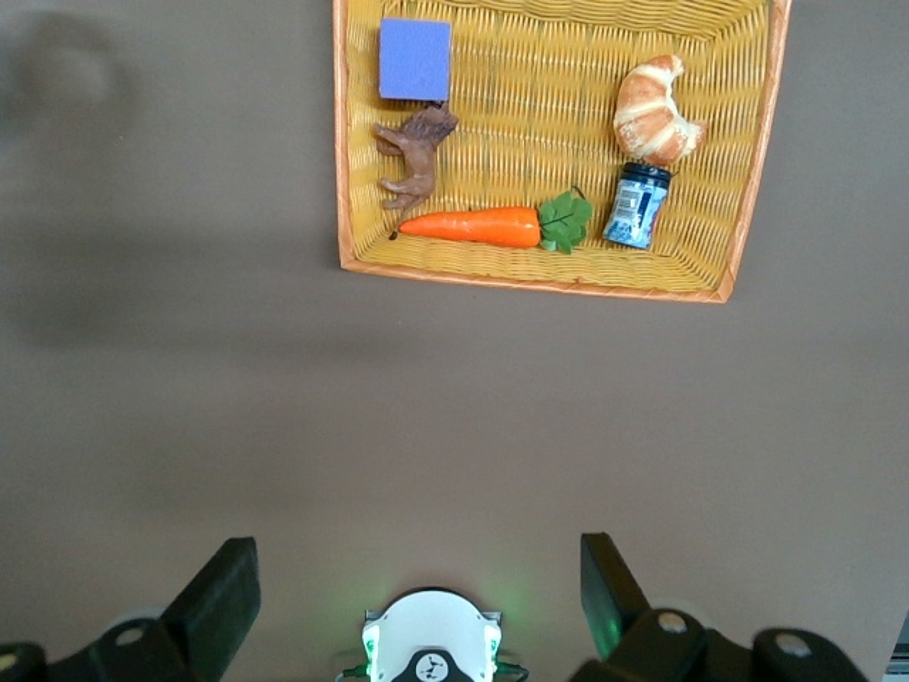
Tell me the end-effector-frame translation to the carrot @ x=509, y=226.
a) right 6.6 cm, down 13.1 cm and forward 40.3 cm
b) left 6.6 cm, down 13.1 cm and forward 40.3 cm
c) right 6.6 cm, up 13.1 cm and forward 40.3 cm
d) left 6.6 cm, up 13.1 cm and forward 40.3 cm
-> c) right 6.6 cm, up 13.1 cm and forward 40.3 cm
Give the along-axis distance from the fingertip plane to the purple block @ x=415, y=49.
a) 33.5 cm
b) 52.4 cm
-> a) 33.5 cm
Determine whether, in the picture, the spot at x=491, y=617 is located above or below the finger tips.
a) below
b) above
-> a) below
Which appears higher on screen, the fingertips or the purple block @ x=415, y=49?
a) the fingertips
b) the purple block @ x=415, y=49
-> b) the purple block @ x=415, y=49
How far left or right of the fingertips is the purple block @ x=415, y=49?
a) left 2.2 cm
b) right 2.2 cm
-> a) left 2.2 cm
